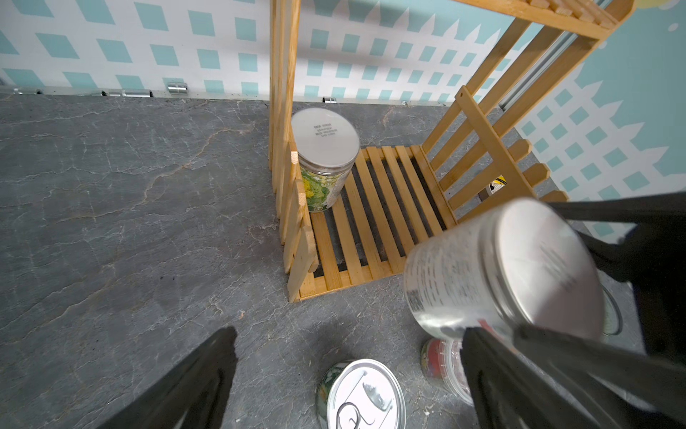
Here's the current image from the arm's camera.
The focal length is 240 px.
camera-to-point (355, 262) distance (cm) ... 32
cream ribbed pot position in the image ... Not in the image
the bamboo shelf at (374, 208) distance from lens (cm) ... 37
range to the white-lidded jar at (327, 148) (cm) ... 27
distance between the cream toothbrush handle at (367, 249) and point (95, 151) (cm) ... Not in frame
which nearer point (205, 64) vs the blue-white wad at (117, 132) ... Can't see any blue-white wad
